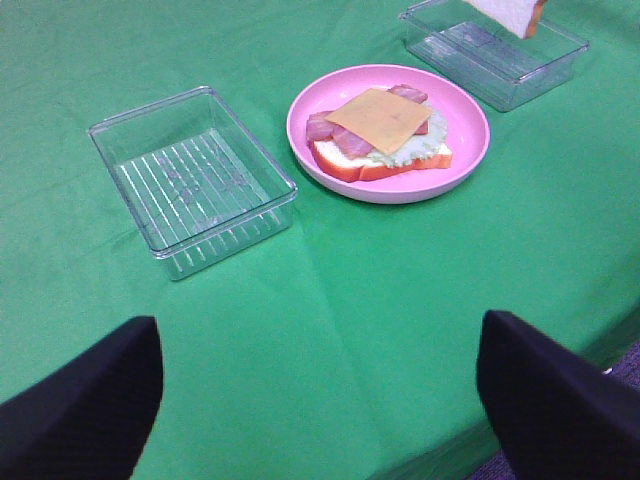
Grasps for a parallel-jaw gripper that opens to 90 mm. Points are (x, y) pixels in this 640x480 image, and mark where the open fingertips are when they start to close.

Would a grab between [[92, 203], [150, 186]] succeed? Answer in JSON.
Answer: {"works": true}

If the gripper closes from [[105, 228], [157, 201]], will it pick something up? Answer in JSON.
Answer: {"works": true}

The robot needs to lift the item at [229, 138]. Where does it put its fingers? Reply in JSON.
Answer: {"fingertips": [[241, 178], [282, 160]]}

